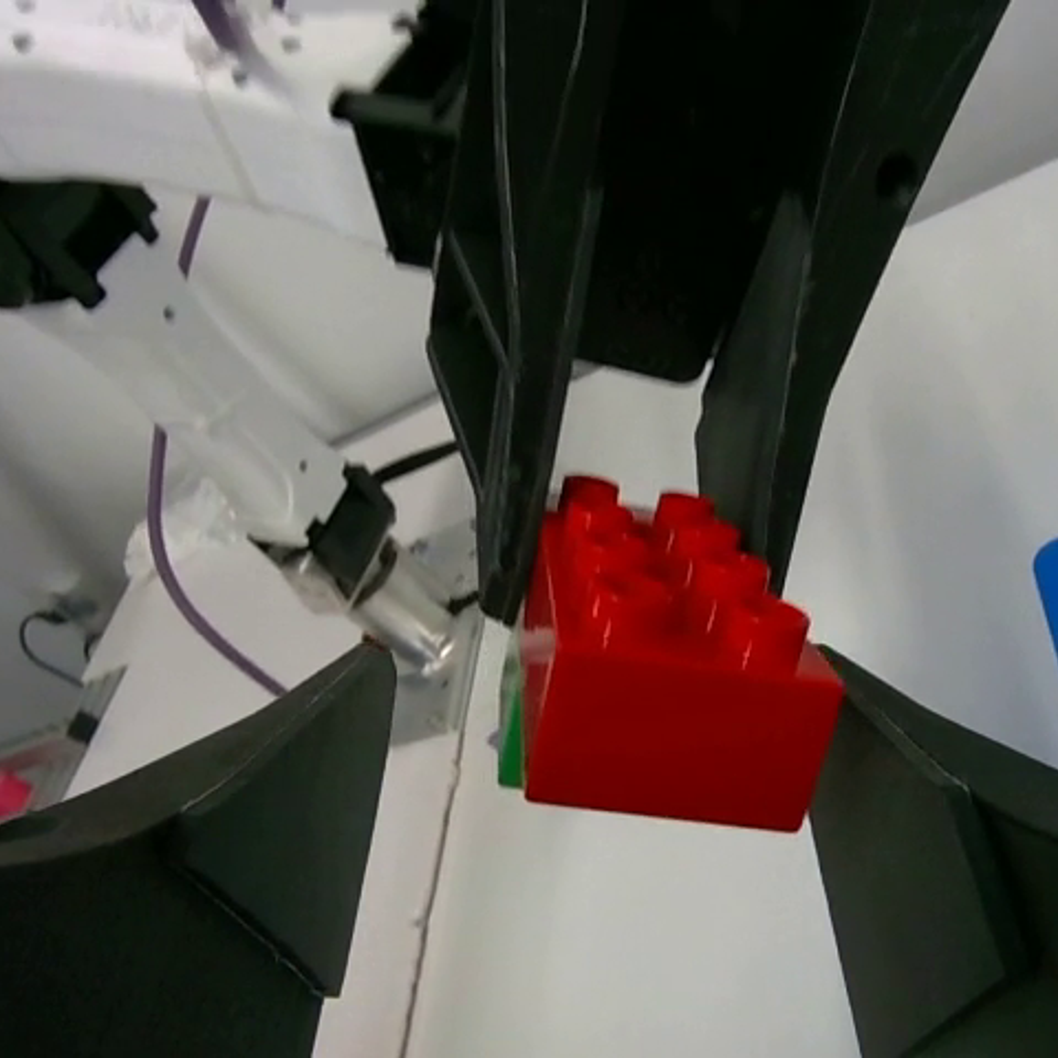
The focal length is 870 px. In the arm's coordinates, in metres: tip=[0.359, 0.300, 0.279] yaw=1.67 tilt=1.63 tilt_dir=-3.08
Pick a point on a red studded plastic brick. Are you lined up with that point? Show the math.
Red studded plastic brick: pixel (682, 699)
Where the gripper would land if lowered straight down: (590, 665)
Offset right in the image: about 0.032 m
Offset up in the image: about -0.038 m
Image right, in the arm's axes = (cos(yaw), sin(yaw)) = (cos(1.67), sin(1.67)) = (-0.099, 0.995)
Image up, in the arm's axes = (-sin(yaw), cos(yaw)) = (-0.995, -0.099)
Move = offset right * image right + offset up * image up = 0.032 * (-0.099, 0.995) + (-0.038) * (-0.995, -0.099) = (0.035, 0.036) m
New position = tip + move = (0.359, 0.300) + (0.035, 0.036) = (0.394, 0.336) m
Length of the move = sqrt(0.035^2 + 0.036^2) = 0.050 m
Lined up (within 0.02 m)? 0.050 >= 0.02, so no
